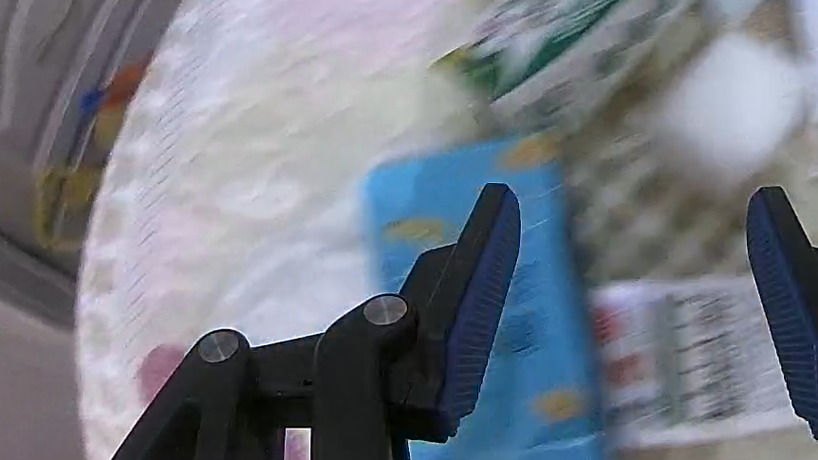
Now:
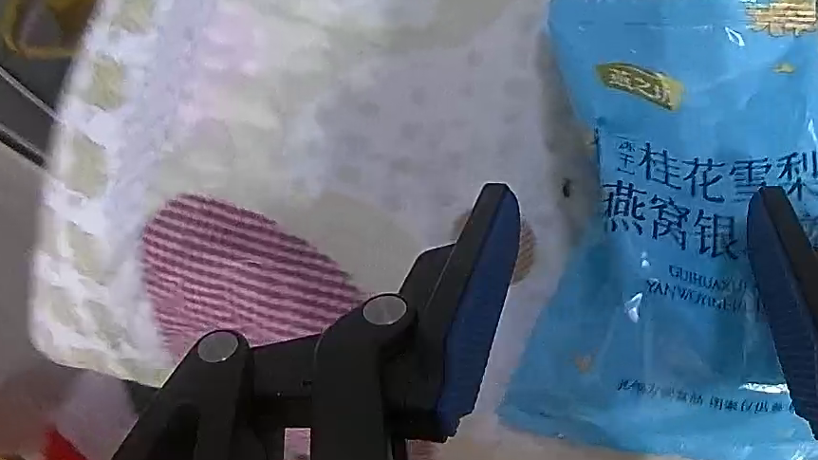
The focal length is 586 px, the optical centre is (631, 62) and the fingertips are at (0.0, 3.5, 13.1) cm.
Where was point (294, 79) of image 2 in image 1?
[218, 258]
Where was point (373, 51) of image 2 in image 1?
[264, 232]
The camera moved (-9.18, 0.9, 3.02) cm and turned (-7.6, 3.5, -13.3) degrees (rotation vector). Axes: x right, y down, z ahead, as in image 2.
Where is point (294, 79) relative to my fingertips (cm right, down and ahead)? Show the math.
Match in image 1: (218, 258)
Lens distortion: too large to triangulate
Depth ≈ 14.5 cm
Right of the camera ≈ -9.5 cm
Down from the camera ≈ 0.5 cm
From the fingertips = (right, down, depth) - fingertips = (-9.5, 0.5, 14.5) - (0.0, 3.5, 13.1) = (-9.5, -3.0, 1.4) cm
Between the fingers? no
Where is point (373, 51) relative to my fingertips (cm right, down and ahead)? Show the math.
Match in image 1: (264, 232)
Lens distortion: too large to triangulate
Depth ≈ 15.5 cm
Right of the camera ≈ -7.3 cm
Down from the camera ≈ -0.3 cm
From the fingertips = (right, down, depth) - fingertips = (-7.3, -0.3, 15.5) - (0.0, 3.5, 13.1) = (-7.3, -3.8, 2.4) cm
Between the fingers? no
